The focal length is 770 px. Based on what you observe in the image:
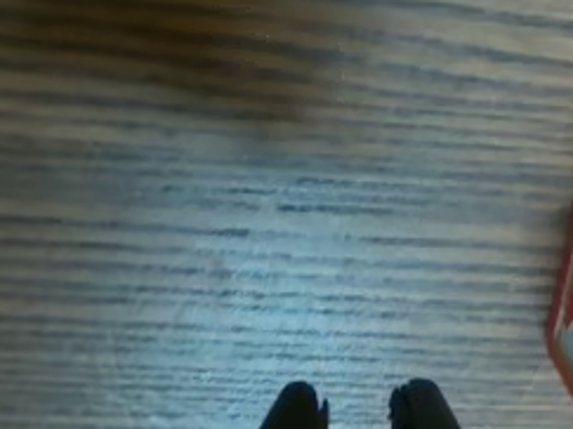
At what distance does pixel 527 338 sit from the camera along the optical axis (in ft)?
0.448

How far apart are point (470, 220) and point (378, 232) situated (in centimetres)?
1.5

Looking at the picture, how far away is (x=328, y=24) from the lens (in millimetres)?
109

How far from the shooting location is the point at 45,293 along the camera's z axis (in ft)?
0.423

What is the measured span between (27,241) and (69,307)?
1.4 centimetres

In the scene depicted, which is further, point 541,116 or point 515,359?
point 515,359

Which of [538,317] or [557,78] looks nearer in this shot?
[557,78]

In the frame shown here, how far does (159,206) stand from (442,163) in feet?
0.147

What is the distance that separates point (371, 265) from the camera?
12.8 cm

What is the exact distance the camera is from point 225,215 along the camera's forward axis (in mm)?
123

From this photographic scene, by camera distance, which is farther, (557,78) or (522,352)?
(522,352)

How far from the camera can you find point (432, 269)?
12.9 centimetres

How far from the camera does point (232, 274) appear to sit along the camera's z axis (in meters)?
0.128

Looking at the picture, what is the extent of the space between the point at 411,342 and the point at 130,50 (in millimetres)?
69

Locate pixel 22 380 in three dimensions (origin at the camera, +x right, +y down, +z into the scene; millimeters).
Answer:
(-45, 28, 137)

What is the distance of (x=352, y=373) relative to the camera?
13.9 centimetres

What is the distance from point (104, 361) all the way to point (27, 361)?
0.042 feet

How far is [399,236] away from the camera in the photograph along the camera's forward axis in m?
0.126

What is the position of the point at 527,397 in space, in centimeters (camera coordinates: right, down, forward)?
(4.5, 3.4, 14.3)

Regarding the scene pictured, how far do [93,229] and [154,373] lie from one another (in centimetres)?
2.9

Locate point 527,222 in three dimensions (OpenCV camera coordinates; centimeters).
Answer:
(4.0, 0.1, 12.5)
